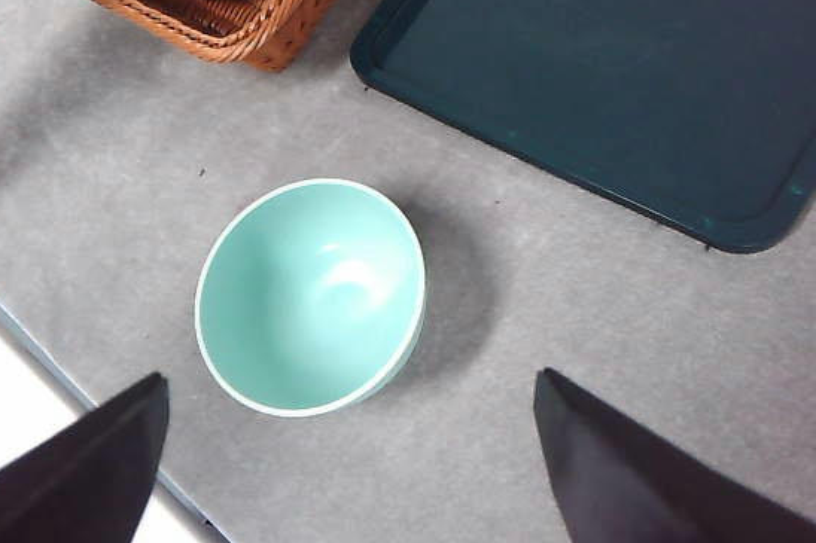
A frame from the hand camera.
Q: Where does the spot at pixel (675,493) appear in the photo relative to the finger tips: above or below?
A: Below
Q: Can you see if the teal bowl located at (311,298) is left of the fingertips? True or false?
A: True
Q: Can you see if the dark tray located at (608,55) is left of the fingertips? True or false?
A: False
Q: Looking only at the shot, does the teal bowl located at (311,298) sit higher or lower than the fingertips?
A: Higher
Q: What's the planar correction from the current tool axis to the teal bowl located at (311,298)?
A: 23 mm left, then 101 mm down
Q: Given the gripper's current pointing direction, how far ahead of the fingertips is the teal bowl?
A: Roughly 236 mm
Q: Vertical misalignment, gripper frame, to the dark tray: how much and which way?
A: 28 mm up
